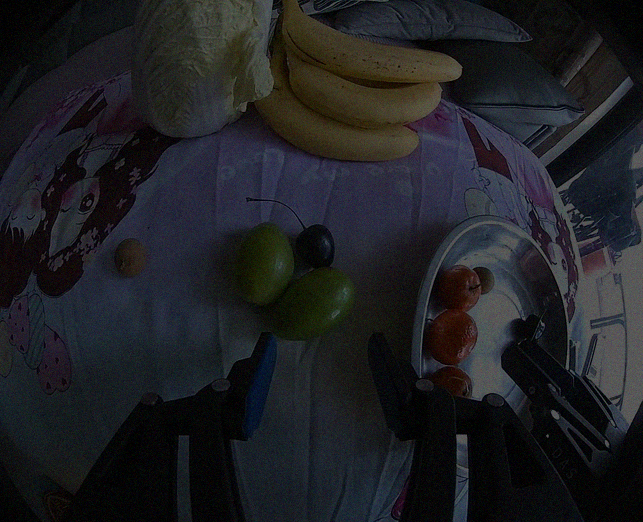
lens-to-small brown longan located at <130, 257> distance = 0.13 m
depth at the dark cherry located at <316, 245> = 0.15 m
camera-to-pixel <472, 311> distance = 0.19 m
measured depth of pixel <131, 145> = 0.17 m
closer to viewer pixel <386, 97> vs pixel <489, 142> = Pixel <386, 97>
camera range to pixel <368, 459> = 0.14 m
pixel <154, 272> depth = 0.15 m
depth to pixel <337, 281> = 0.14 m
